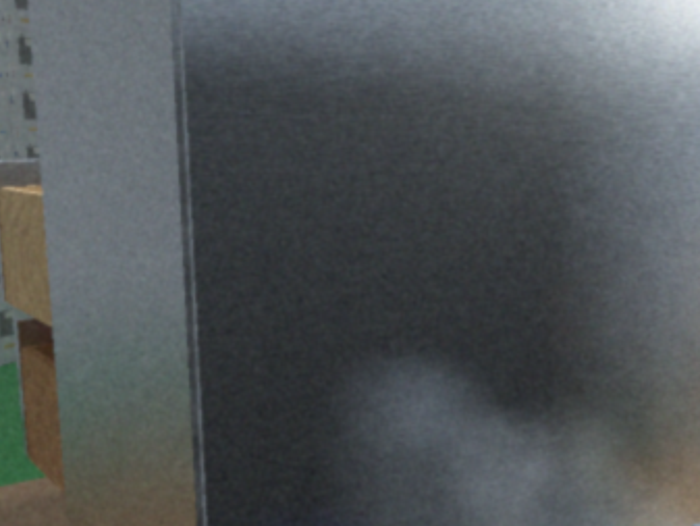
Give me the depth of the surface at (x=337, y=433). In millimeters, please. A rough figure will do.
about 527 millimetres
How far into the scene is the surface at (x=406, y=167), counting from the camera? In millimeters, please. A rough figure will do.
about 535 millimetres
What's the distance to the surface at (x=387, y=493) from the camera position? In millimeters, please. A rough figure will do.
about 553 millimetres
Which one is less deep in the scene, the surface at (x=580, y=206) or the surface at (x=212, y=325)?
the surface at (x=212, y=325)
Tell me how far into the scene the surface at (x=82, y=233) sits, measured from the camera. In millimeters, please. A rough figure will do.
about 596 millimetres
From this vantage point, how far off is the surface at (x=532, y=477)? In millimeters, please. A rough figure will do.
about 623 millimetres
